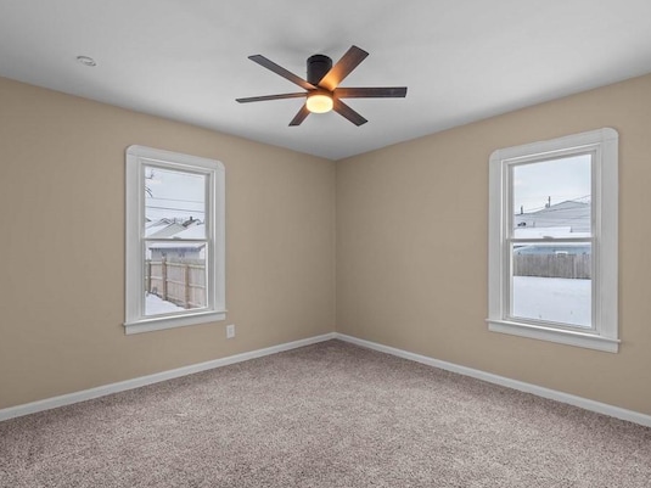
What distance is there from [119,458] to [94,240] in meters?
1.81

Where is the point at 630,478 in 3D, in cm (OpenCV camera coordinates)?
(174, 134, 207)

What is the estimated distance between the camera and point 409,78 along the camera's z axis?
2803 mm

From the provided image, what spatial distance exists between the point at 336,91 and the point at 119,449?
271cm

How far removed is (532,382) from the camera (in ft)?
10.7

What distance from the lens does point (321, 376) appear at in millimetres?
3701

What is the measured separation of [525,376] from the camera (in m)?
3.31

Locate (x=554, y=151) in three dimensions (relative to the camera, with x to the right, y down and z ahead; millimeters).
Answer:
(1974, -797, 3179)

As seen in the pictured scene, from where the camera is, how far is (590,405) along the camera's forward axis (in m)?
2.91

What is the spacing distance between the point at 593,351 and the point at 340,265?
303 cm

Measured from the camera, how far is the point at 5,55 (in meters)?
2.47

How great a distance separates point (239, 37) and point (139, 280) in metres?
2.34

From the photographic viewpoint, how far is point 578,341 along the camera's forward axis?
299 centimetres

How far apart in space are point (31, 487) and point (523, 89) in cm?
422

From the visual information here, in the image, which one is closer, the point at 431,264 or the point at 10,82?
the point at 10,82

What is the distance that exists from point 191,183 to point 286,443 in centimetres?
274

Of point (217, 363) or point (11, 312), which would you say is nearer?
point (11, 312)

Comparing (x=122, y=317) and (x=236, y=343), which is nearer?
(x=122, y=317)

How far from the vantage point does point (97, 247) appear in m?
3.23

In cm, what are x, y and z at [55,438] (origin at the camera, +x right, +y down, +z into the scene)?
(-183, 132, 249)

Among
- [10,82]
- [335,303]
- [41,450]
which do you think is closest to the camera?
[41,450]

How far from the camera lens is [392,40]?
2312 mm

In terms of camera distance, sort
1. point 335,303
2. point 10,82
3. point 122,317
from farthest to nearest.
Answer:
point 335,303, point 122,317, point 10,82
